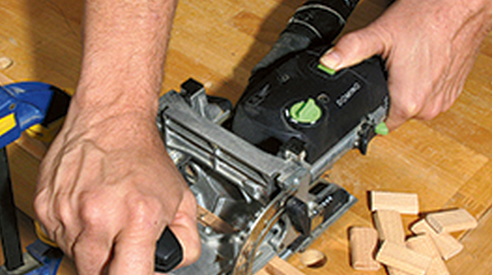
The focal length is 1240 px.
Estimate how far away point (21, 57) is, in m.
1.024
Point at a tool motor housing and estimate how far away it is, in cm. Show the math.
Position in the image: (313, 105)
Endpoints: (232, 118), (388, 94)
Span in the image = √((388 - 232)² + (118 - 94)²) = 158 px
Real span ≈ 11.0 cm
Distance = focal length · real span / span in the image = 1240 · 11.0 / 158 = 86.3 cm
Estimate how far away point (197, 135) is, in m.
0.840
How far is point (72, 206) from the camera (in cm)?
83.1
